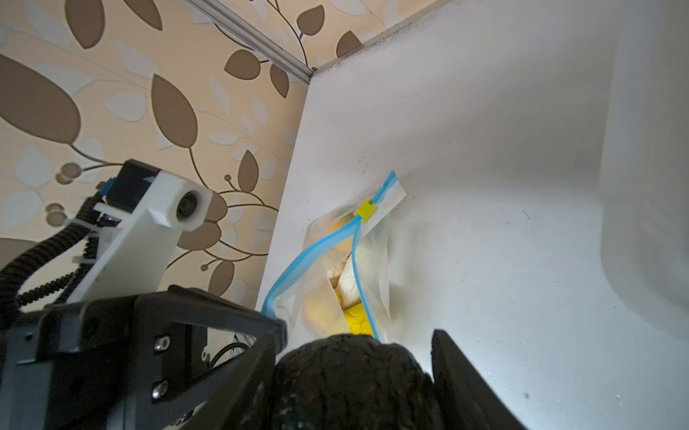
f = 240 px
**Question:** In the actual world, the dark fruit seen at [350, 380] is how far from the spot at [410, 28]? In cm, please. Digits only.
**Answer:** 53.4

**Question:** In the actual world, the spot at [567, 218] is how far from the spot at [74, 128]? In cm, please. Digits only.
**Answer:** 80.6

**Question:** In the actual world, the spot at [264, 201] is how far from the spot at [640, 197]? In cm, please. Digits only.
**Answer:** 74.0

**Question:** In the actual world, the spot at [140, 326] is how far from the spot at [316, 112]? In cm, please. Digits only.
**Answer:** 60.2

**Question:** Range to the dark fruit seen at [350, 380]? In cm, please. Digits only.
**Answer:** 8.0

**Question:** Please tell me the depth of the spot at [140, 326] as seen from the camera. In cm, please. Digits only.
**Answer:** 12.7

